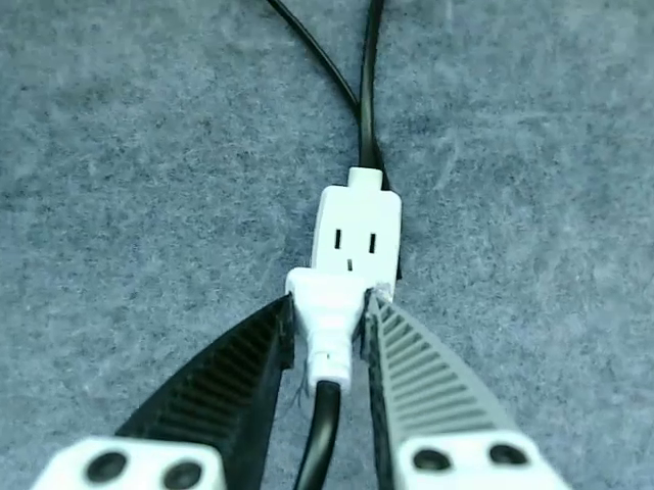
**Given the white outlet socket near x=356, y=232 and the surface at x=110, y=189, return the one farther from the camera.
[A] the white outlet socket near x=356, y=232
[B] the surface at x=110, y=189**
[B] the surface at x=110, y=189

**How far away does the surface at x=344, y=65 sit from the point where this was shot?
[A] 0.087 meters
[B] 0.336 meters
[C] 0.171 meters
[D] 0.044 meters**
[C] 0.171 meters

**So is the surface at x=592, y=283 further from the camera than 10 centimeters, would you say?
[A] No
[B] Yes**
[B] Yes

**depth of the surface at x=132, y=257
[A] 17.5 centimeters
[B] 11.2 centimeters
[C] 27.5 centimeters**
[A] 17.5 centimeters

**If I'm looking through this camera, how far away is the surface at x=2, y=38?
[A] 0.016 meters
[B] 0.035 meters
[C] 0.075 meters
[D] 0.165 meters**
[D] 0.165 meters

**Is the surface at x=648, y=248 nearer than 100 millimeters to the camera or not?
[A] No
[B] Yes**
[A] No

